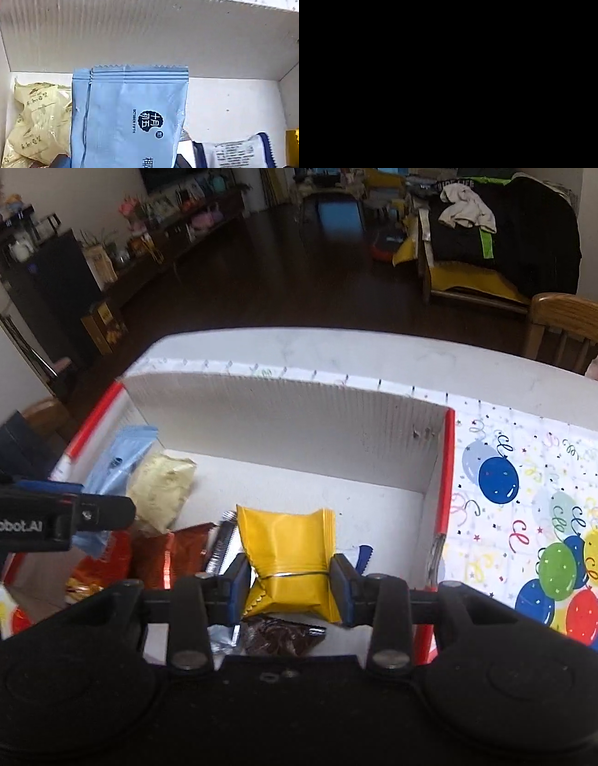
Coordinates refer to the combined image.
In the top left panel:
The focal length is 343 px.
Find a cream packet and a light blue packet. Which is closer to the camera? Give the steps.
Cream packet: pixel (37, 124), depth ~ 24.0 cm
Light blue packet: pixel (130, 141), depth ~ 14.4 cm
Compare the depths: 14.4 < 24.0
Answer: light blue packet
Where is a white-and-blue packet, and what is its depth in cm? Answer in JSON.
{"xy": [238, 158], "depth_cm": 28.0}
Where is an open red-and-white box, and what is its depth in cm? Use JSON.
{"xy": [160, 19], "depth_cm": 25.4}
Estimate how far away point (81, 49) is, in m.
0.28
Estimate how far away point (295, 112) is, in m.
0.31
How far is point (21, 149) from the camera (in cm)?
24.1
